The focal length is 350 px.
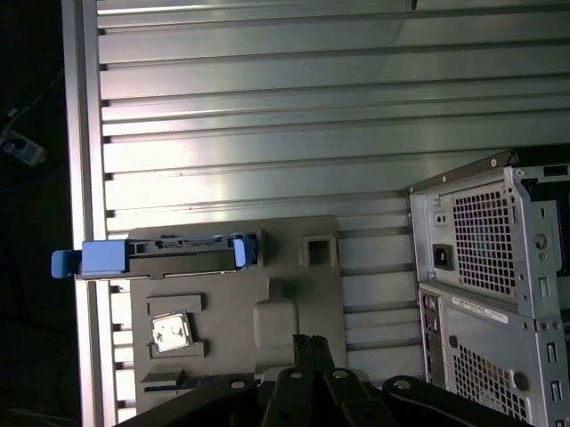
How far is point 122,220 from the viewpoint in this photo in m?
0.37

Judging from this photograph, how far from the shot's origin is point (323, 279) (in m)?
0.37

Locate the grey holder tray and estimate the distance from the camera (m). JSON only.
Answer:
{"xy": [294, 320], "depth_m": 0.227}

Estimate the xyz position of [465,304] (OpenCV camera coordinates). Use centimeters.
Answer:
(14.2, 6.8, 27.5)

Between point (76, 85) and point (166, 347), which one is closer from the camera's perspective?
point (166, 347)

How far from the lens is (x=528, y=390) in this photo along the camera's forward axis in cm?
21.2

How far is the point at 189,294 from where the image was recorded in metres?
0.36

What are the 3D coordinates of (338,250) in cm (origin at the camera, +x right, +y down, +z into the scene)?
(5.7, 3.4, 37.5)

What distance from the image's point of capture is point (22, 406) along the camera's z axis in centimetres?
114.3

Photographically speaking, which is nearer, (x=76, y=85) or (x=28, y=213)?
(x=76, y=85)

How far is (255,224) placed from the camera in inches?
14.61

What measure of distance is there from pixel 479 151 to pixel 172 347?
38.4cm

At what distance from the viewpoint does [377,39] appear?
1.267 feet

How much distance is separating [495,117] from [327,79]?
0.19 meters

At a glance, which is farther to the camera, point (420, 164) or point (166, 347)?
point (420, 164)

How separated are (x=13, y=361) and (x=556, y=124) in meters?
1.52

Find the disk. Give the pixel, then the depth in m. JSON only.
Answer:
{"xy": [183, 252], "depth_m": 0.219}

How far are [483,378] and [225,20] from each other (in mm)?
417

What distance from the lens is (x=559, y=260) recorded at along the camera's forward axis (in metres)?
0.21
